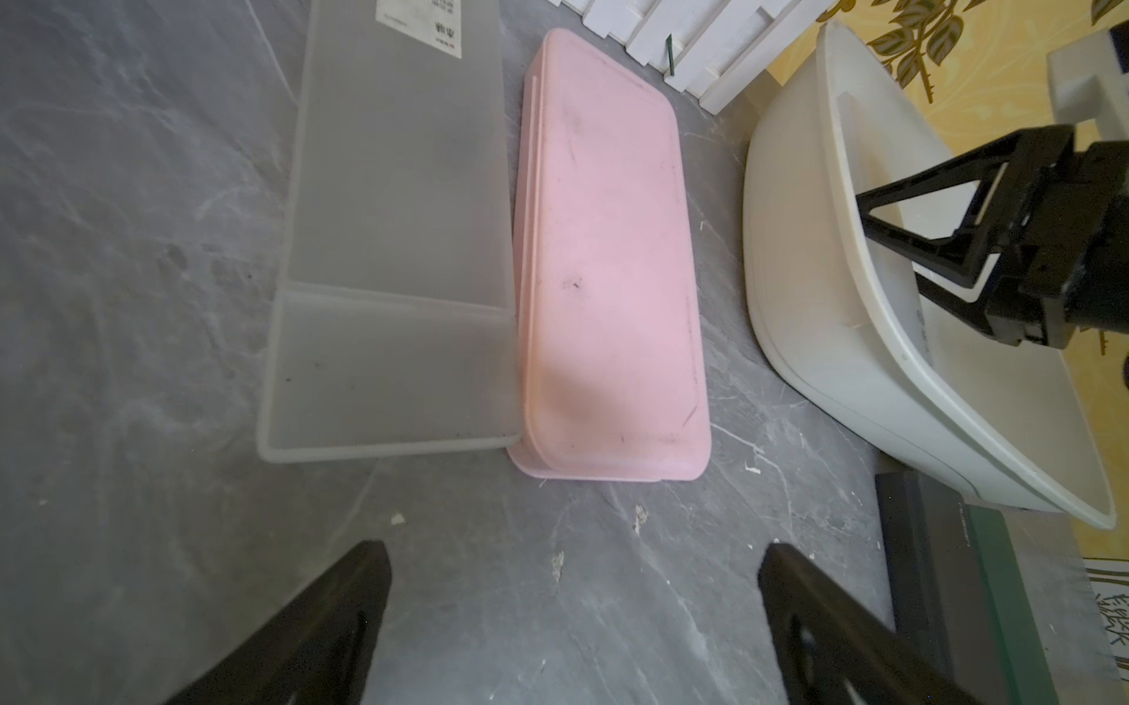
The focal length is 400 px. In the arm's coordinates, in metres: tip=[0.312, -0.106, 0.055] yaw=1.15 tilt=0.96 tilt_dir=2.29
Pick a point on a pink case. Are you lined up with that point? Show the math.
Pink case: pixel (610, 262)
Where the gripper would land, going straight down: (489, 546)
Offset right in the image ≈ 0.034 m
Offset up in the image ≈ 0.102 m
Image right, in the arm's axes = (cos(yaw), sin(yaw)) = (cos(1.15), sin(1.15)) = (0.408, 0.913)
Image up, in the arm's axes = (-sin(yaw), cos(yaw)) = (-0.913, 0.408)
Move = offset right · image right + offset up · image up = 0.034 · (0.408, 0.913) + 0.102 · (-0.913, 0.408) = (-0.079, 0.073) m
Target = tip + move = (0.312, -0.106) + (-0.079, 0.073) = (0.233, -0.033) m
Length of the move = √((-0.079)² + 0.073²) = 0.108 m
Lined up (within 0.02 m)? 0.108 ≥ 0.02, so no
